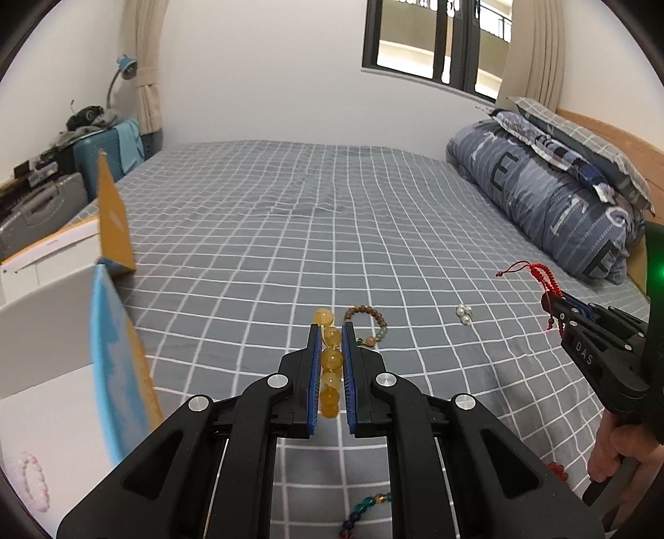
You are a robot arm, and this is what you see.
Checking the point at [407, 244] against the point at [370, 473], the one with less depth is the point at [370, 473].
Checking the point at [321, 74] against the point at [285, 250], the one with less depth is the point at [285, 250].
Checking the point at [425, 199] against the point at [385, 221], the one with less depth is the point at [385, 221].
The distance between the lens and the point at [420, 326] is 12 inches.
